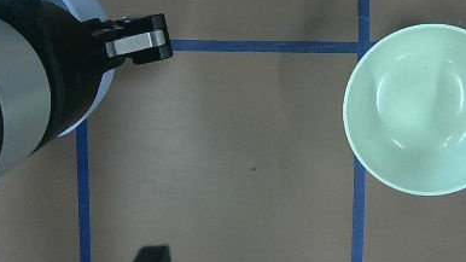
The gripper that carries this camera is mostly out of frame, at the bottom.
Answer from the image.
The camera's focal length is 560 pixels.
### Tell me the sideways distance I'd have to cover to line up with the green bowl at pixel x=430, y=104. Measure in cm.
10.0 centimeters right.

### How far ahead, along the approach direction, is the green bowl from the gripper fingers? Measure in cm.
31.6 centimeters.

